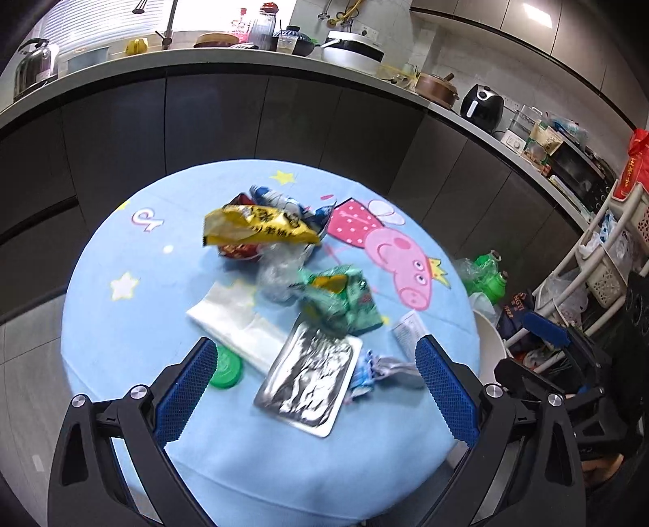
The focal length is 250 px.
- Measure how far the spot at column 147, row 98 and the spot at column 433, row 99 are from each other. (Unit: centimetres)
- Approximately 149.4 centimeters.
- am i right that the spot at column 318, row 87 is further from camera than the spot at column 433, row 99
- No.
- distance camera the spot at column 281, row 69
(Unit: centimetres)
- Approximately 62.2 centimeters.
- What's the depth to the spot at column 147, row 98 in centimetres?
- Approximately 44.3 centimeters.
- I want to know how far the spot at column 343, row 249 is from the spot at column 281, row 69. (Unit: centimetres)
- Approximately 72.5 centimeters.
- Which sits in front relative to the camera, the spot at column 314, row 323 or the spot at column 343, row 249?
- The spot at column 314, row 323.
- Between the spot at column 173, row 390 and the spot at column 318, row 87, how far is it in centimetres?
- Approximately 100.4 centimeters.
